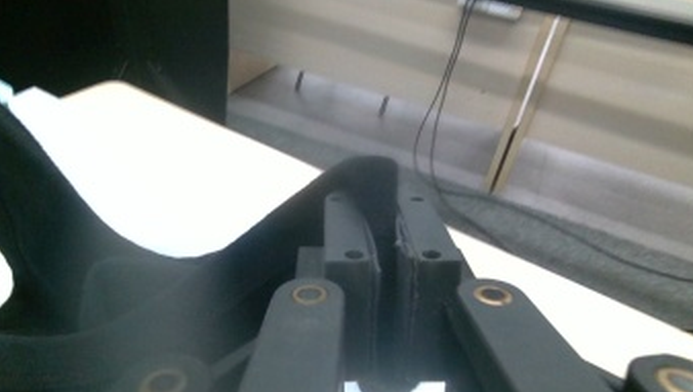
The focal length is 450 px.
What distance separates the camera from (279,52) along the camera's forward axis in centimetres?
160.3

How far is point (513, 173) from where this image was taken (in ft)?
5.50

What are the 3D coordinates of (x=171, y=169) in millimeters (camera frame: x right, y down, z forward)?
(-170, -26, 426)

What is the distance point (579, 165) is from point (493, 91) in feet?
2.11

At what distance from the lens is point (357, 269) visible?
78 millimetres

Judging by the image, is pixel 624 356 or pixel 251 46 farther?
pixel 251 46

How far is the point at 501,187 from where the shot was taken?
1.54m

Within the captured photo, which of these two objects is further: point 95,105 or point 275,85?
point 275,85

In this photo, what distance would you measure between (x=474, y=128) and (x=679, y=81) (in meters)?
0.81

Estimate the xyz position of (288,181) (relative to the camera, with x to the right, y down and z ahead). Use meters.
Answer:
(-0.061, -0.015, 0.463)

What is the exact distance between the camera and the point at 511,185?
1.62m

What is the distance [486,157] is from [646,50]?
66.8 cm

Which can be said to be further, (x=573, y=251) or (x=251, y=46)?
(x=251, y=46)

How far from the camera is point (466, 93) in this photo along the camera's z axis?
1402 millimetres

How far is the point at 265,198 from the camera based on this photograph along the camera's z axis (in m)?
0.44

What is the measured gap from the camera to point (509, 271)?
0.40m

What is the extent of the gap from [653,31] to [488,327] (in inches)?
37.12

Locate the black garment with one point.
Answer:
[31,290]
